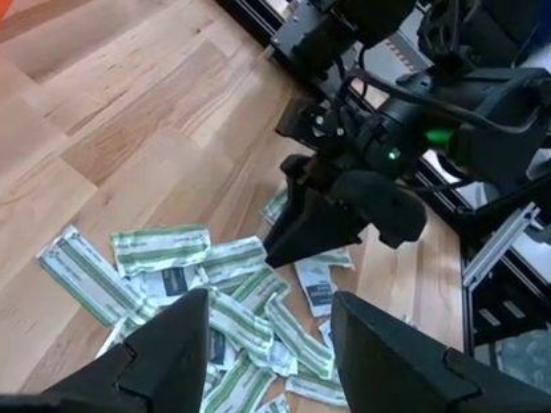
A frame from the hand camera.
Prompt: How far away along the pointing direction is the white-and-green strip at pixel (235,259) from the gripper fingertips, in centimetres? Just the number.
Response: 25.6

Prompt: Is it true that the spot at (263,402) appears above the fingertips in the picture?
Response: no

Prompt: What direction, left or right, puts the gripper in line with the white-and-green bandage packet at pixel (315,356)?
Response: right

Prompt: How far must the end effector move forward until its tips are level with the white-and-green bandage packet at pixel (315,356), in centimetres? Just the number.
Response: 22.8

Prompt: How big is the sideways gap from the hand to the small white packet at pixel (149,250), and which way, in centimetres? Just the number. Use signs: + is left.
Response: +7.7

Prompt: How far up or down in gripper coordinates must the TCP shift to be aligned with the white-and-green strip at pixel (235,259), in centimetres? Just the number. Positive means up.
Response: -8.8

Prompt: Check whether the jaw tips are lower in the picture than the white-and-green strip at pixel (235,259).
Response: yes

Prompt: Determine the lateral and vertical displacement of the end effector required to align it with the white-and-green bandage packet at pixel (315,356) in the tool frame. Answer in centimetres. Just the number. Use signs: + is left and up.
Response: (-6.1, -17.0)

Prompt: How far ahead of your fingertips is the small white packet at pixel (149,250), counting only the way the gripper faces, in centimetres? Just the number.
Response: 21.6

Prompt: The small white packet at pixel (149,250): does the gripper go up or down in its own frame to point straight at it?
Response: down

